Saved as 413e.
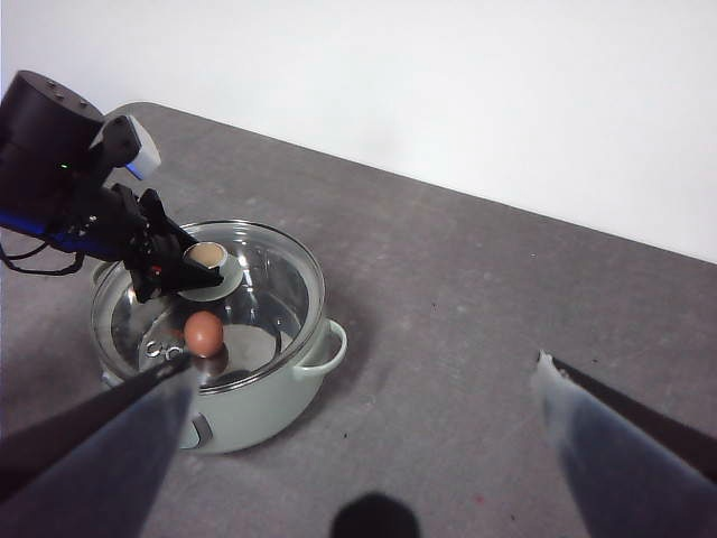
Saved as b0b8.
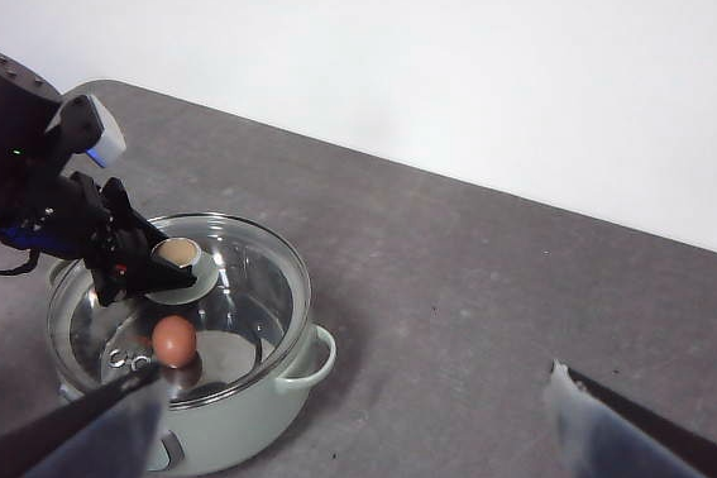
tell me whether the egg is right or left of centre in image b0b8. left
